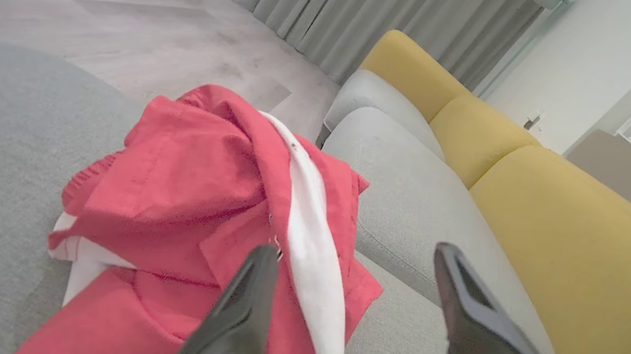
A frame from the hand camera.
* **the surface at <587, 19> vs the surface at <627, 88> closest:** The surface at <627, 88>.
* **estimated depth of the surface at <493, 103>:** 2.95m.
* **the surface at <329, 100> distance from viewpoint:** 2.87m.
